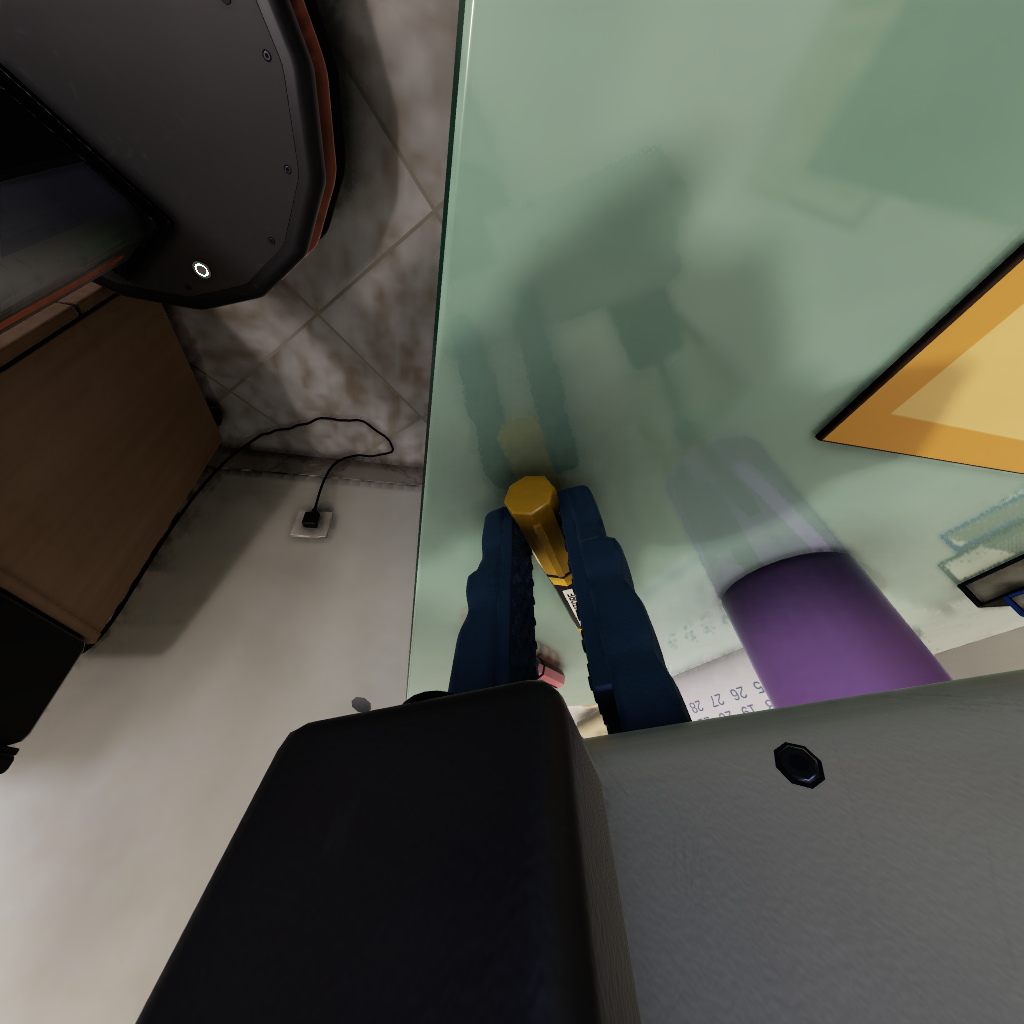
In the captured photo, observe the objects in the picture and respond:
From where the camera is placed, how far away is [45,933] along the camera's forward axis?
47.6 centimetres

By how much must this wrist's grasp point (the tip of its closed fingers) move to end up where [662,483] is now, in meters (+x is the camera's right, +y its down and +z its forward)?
(0.056, -0.017, 0.009)

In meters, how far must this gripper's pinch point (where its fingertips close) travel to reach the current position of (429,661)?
0.196

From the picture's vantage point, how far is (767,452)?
13.7 cm

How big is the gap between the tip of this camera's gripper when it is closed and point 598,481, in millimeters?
34

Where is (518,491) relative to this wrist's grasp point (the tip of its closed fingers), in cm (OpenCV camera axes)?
(-0.3, -1.2, -1.7)

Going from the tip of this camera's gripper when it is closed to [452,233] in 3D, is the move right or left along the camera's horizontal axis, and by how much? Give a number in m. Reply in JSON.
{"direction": "left", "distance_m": 0.017}

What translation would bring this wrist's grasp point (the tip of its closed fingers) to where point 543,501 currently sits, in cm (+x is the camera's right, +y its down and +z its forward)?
(0.5, -0.9, -2.3)

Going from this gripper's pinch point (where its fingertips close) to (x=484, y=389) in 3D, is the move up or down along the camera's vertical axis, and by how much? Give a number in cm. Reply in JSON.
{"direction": "up", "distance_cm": 4.1}

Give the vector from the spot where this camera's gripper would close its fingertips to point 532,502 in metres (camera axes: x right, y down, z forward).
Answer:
(0.002, -0.008, -0.022)

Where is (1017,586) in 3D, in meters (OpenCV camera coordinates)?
(0.332, 0.049, 0.238)

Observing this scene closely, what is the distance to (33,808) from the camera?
540 mm

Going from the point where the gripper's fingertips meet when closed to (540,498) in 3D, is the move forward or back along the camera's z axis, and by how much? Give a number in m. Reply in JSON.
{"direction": "back", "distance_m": 0.022}

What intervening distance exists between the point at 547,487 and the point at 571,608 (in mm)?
82

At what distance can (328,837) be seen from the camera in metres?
0.029

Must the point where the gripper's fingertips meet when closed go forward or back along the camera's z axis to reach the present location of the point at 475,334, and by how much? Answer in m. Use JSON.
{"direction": "back", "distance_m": 0.044}

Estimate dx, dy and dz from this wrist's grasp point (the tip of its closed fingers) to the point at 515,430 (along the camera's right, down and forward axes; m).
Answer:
(-0.004, -0.032, -0.019)

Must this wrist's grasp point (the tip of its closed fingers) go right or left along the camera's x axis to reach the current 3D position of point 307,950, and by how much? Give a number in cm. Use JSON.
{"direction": "left", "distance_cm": 1.8}
